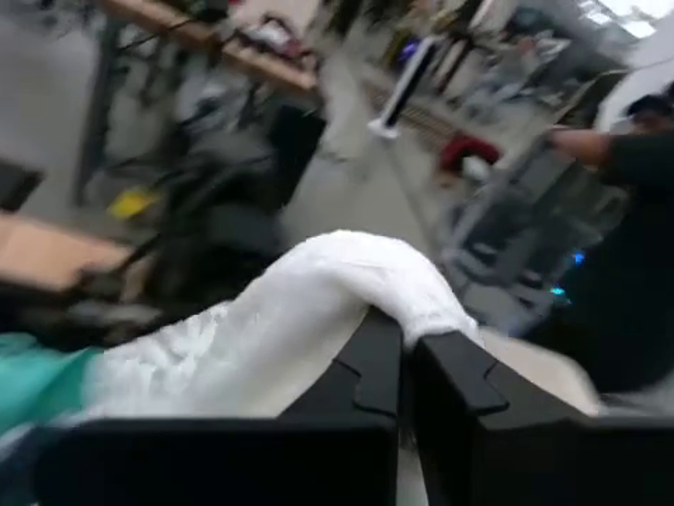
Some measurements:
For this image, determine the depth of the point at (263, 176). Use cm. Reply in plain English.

Relative to the camera, the point at (263, 176) sits at a depth of 35.3 cm.

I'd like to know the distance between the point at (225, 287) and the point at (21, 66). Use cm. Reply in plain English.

The point at (21, 66) lies at a distance from the point at (225, 287) of about 270.1 cm.

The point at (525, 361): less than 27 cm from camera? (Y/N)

N

